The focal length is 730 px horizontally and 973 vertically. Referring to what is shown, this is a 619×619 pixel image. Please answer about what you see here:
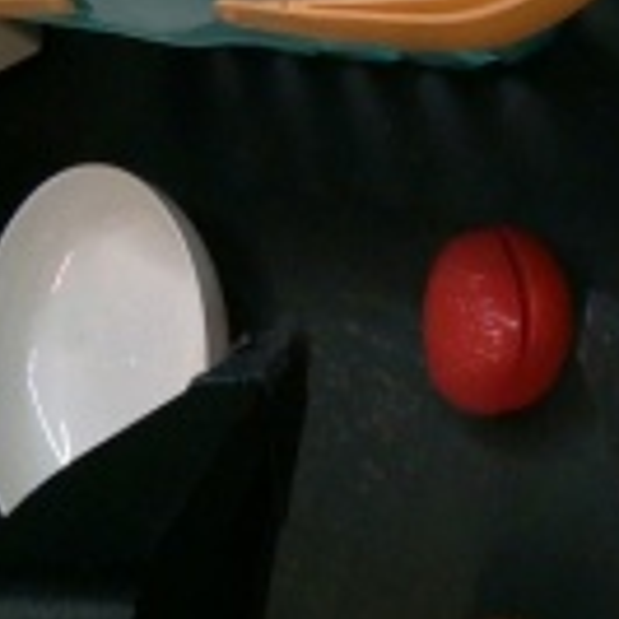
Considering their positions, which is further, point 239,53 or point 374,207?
point 239,53

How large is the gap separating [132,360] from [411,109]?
139mm

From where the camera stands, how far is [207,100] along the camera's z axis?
32.3 cm

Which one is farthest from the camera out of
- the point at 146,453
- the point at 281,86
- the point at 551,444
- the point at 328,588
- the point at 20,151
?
the point at 20,151

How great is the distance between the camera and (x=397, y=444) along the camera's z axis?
263 millimetres

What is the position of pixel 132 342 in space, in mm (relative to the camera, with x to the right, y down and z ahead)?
(-72, 10, 317)

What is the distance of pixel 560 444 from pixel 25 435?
0.716 ft

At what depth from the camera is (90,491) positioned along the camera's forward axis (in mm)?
90

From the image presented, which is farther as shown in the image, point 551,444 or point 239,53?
point 239,53

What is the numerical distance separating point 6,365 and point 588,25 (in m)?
0.26

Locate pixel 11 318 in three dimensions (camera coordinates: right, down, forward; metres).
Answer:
(-0.124, 0.002, 0.329)

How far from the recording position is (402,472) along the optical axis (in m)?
0.26

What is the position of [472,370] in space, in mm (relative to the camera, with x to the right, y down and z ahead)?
(48, 13, 214)

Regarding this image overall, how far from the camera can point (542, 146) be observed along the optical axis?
251mm

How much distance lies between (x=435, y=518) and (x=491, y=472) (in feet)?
0.08

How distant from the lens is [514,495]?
242 millimetres

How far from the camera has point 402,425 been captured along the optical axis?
0.26 meters

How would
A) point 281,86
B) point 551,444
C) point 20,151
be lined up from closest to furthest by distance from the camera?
point 551,444 < point 281,86 < point 20,151

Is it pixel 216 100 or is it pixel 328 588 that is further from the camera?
pixel 216 100

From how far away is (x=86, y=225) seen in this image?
323mm

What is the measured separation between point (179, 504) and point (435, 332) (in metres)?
0.15

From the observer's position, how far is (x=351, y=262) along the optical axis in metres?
0.28

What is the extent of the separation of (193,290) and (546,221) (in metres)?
0.14
